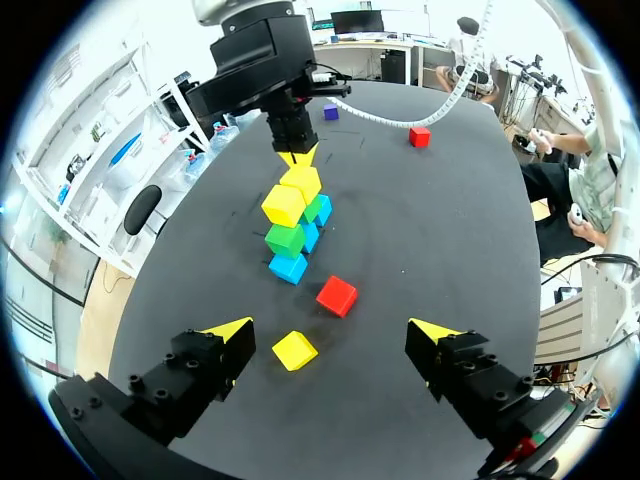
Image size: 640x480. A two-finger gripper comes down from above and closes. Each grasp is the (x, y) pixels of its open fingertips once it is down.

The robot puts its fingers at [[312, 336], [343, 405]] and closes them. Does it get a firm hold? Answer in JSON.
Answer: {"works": false, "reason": "finger_hits_object"}

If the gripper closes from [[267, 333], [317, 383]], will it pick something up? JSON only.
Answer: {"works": true}

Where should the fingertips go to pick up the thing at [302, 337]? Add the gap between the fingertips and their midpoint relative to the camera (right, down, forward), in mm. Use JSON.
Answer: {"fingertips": [[279, 364], [317, 336]], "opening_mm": 54, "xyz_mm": [-33, 114, 202]}

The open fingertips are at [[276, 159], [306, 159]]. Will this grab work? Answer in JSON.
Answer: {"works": false, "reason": "off_balance"}

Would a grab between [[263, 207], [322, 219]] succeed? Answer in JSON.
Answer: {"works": true}

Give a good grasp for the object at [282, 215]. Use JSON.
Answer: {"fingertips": [[272, 184], [331, 194]]}

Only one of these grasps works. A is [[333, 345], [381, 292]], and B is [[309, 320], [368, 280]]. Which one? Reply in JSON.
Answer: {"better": "B", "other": "misses"}

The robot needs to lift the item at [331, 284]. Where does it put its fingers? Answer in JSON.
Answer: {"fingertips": [[319, 287], [359, 312]]}

